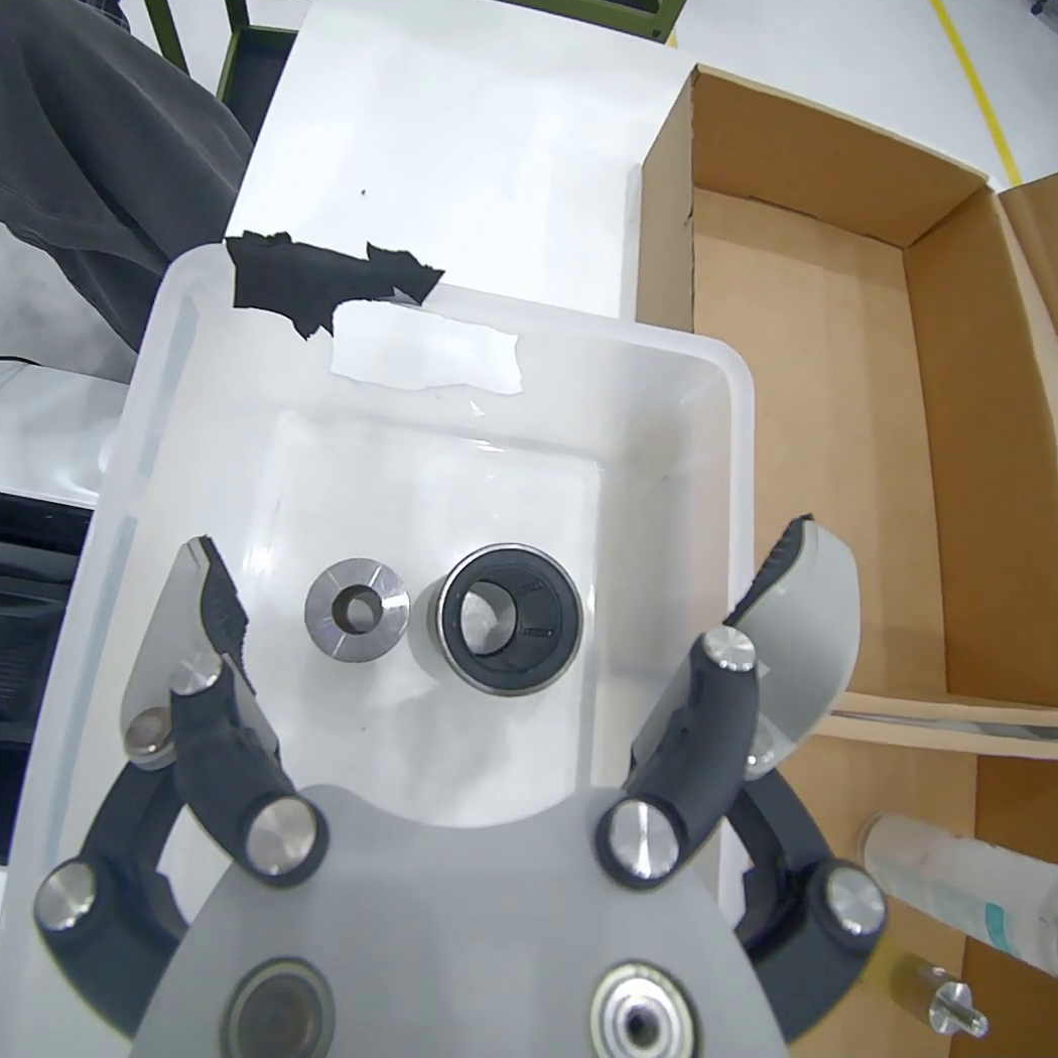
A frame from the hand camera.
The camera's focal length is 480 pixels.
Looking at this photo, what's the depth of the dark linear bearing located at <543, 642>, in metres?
Somewhere near 0.177 metres.
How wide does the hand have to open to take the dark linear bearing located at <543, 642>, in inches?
roughly 1.9 inches
